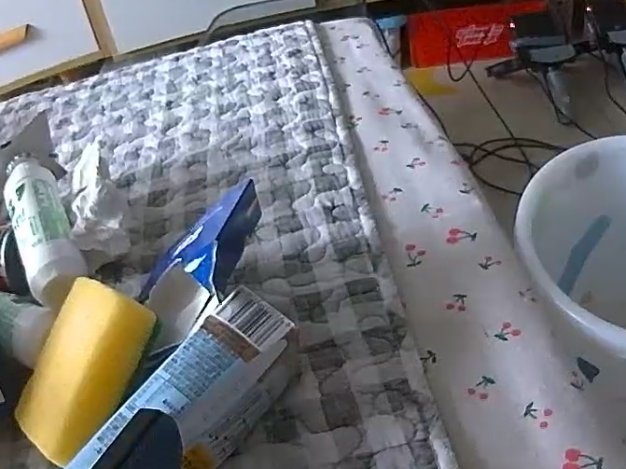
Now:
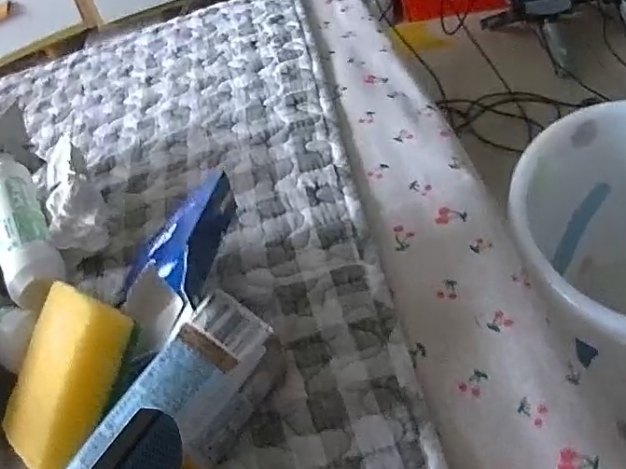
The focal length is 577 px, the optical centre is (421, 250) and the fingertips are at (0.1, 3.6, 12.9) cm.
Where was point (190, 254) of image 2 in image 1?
[219, 249]
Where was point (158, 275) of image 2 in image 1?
[184, 271]
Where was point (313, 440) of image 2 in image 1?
[325, 437]
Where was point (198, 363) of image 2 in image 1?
[221, 351]
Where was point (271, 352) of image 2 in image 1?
[291, 347]
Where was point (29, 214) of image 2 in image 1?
[54, 215]
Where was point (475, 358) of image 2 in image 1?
[483, 365]
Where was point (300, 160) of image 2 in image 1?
[317, 182]
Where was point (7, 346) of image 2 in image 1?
[23, 340]
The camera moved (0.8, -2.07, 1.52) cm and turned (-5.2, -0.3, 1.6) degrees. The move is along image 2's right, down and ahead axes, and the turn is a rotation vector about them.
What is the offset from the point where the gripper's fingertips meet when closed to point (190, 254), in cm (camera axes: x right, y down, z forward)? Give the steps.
In image 1: (219, 249)
Lens distortion: significant, but it mostly cancels in the depth
Without the rotation = (219, 249) rotated by (5.2, 0.3, -1.6) degrees = (221, 202)
Parallax in y = 202 - 254 = -52 px
Pixels from centre = 202 - 250 = -48 px
Depth = (focal length × move down - pixels from centre × move ahead) / parallax = (577 × (-2.07) - (-48) × 1.52) / (-52) = (-1194.39 - (-72.96)) / (-52) = -1121.43 / (-52) = 21.6 cm
Right of the camera ≈ -9.1 cm
Down from the camera ≈ 0.2 cm
From the fingertips = (right, down, depth) - fingertips = (-9.1, 0.2, 21.6) - (0.1, 3.6, 12.9) = (-9.2, -3.4, 8.7) cm
If I closed now, would that point be between the fingertips? no
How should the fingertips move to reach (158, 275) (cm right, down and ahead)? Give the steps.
In image 1: (184, 271)
Lens distortion: significant, but it mostly cancels in the depth
Without the rotation = (184, 271) rotated by (5.2, 0.3, -1.6) degrees = (187, 225)
Parallax in y = 225 - 275 = -50 px
Pixels from centre = 225 - 250 = -25 px
Depth = (focal length × move down - pixels from centre × move ahead) / parallax = (577 × (-2.07) - (-25) × 1.52) / (-50) = (-1194.39 - (-38)) / (-50) = -1156.39 / (-50) = 23.1 cm
Right of the camera ≈ -11.3 cm
Down from the camera ≈ 1.1 cm
From the fingertips = (right, down, depth) - fingertips = (-11.3, 1.1, 23.1) - (0.1, 3.6, 12.9) = (-11.4, -2.5, 10.2) cm
If I closed now, would that point be between the fingertips? no
